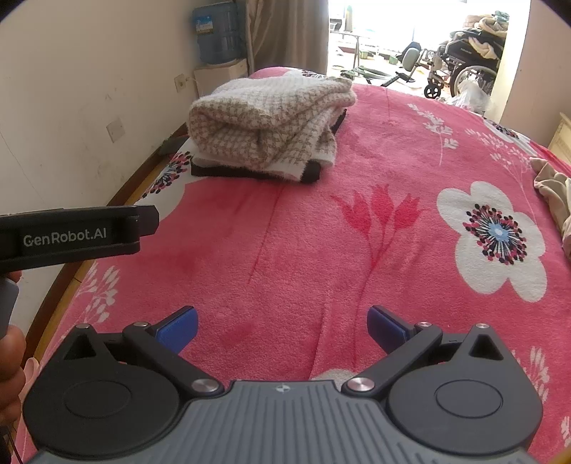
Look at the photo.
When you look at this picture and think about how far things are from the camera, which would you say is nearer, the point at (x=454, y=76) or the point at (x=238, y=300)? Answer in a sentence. The point at (x=238, y=300) is closer to the camera.
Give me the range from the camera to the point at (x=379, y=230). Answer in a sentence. It's about 13 inches away.
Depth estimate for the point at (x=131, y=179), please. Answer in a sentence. It's roughly 43 inches from the lens.
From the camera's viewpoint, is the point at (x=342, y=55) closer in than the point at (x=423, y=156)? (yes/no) no
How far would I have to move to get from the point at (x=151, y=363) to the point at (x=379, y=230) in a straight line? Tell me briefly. roughly 12 inches
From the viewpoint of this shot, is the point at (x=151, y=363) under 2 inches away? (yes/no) no
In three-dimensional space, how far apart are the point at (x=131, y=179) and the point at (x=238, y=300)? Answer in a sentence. My estimate is 44 inches.
